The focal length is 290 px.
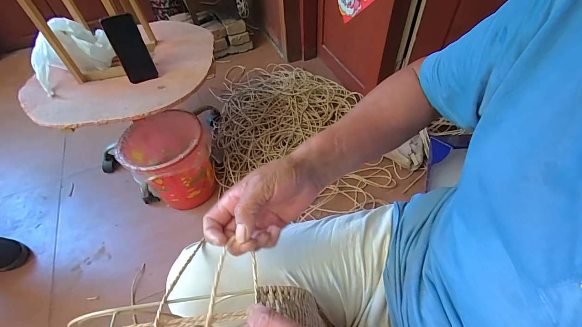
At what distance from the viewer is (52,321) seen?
0.788 meters

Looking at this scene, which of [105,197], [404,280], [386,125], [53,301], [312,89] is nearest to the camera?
[404,280]

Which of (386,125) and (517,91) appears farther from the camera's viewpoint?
(386,125)

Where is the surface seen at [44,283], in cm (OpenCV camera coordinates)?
(-72.5, 35.3, 84.9)

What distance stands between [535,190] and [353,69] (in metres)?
1.169

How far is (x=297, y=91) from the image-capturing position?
1.221 metres

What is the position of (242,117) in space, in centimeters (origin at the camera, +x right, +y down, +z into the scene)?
(-19.8, -19.0, 118.1)

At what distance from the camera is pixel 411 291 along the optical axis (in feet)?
1.102

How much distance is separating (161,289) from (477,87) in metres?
0.886

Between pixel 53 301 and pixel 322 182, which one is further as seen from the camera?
pixel 53 301

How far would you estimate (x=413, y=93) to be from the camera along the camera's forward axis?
0.402 m

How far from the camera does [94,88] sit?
30.53 inches

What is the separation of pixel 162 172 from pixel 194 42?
1.371 ft

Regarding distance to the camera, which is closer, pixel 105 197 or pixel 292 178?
pixel 292 178

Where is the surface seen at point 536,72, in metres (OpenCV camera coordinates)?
(0.212, -0.079, 0.249)

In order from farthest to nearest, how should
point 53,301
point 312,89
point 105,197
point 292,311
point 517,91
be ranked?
point 312,89, point 105,197, point 53,301, point 292,311, point 517,91

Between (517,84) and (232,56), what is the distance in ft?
4.756

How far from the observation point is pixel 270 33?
1653mm

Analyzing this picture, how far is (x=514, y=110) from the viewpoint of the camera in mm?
269

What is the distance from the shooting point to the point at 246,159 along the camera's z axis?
3.466 ft

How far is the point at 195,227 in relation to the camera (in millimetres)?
954

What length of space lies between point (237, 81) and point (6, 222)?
1017mm

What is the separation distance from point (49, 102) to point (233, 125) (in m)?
0.572
